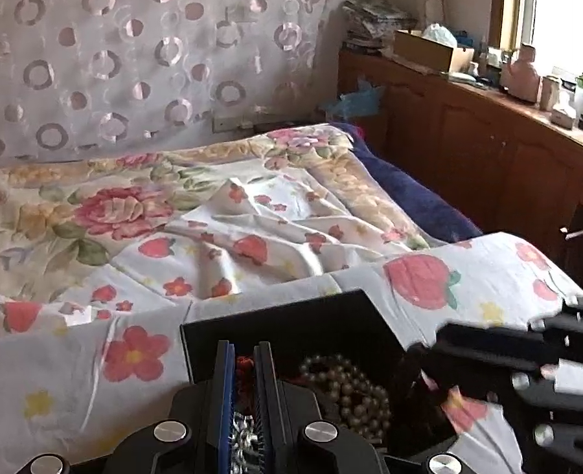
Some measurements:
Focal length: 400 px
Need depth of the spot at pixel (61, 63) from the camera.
approx. 1.484 m

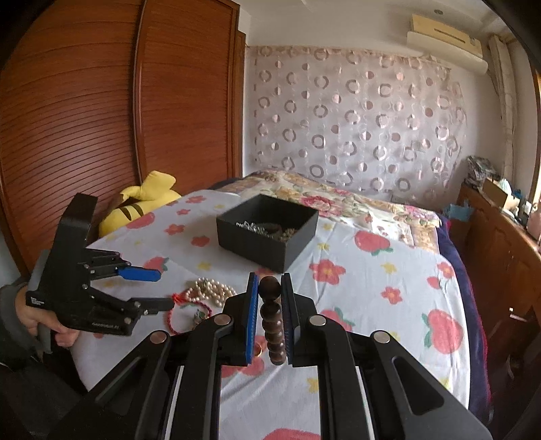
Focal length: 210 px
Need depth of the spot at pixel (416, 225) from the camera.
approx. 0.976 m

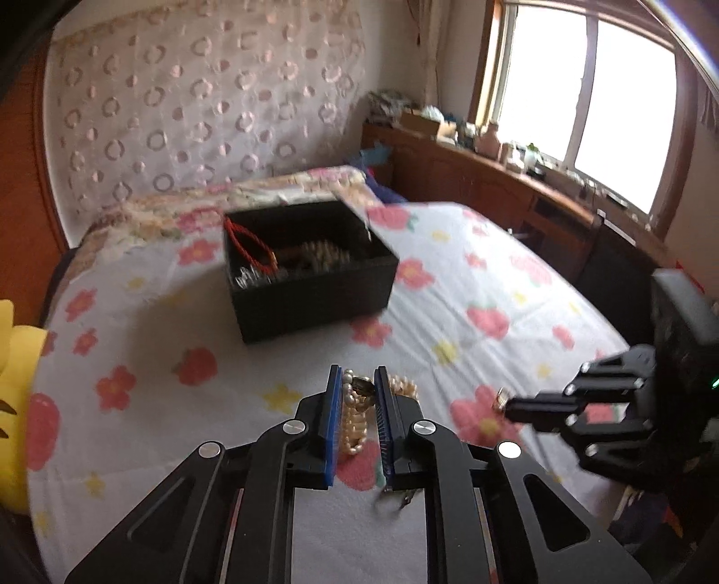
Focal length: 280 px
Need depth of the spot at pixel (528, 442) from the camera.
approx. 0.161 m

